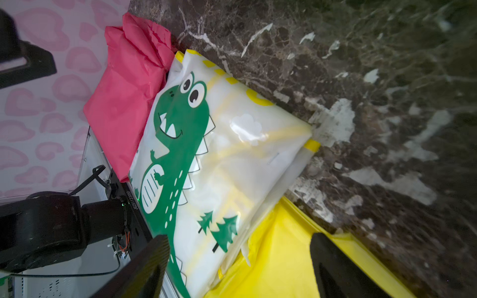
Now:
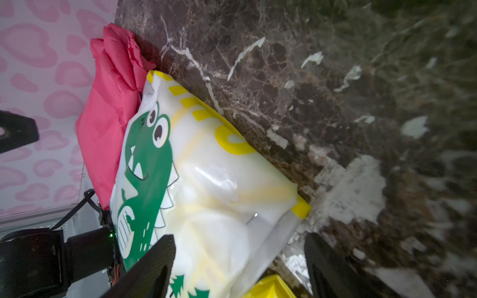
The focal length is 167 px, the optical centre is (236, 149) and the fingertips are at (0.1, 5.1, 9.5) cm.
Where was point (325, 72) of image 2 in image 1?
[316, 46]
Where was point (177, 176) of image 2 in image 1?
[214, 126]
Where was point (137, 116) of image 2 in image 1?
[165, 90]
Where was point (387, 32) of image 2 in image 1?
[355, 18]
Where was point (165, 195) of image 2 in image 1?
[201, 143]
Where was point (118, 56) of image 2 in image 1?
[141, 40]
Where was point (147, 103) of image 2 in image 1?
[175, 78]
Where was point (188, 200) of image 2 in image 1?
[221, 146]
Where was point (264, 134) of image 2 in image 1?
[271, 95]
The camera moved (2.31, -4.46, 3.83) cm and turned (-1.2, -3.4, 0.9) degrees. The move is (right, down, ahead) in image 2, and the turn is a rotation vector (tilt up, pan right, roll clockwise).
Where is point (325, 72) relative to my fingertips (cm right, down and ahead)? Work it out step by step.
In image 1: (316, 46)
Lens distortion: small, but non-square pixels can throw off triangulation
Depth ≈ 10.0 cm
Right of the camera ≈ 5.4 cm
Down from the camera ≈ -4.3 cm
From the fingertips = (right, down, depth) − fingertips = (5.4, -4.3, 10.0) − (0.1, 5.1, 9.5) = (5.3, -9.4, 0.5) cm
Between the fingers? no
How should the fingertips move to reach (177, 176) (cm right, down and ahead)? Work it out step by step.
In image 1: (214, 126)
Lens distortion: small, but non-square pixels can throw off triangulation
Depth ≈ 12.3 cm
Right of the camera = (x − centre x) × depth / focal length = (177 − 236) × 12.3 / 167 = -4.3 cm
Down from the camera = (y − centre y) × depth / focal length = (176 − 149) × 12.3 / 167 = 2.0 cm
From the fingertips = (right, down, depth) − fingertips = (-4.3, 2.0, 12.3) − (0.1, 5.1, 9.5) = (-4.4, -3.1, 2.8) cm
Between the fingers? no
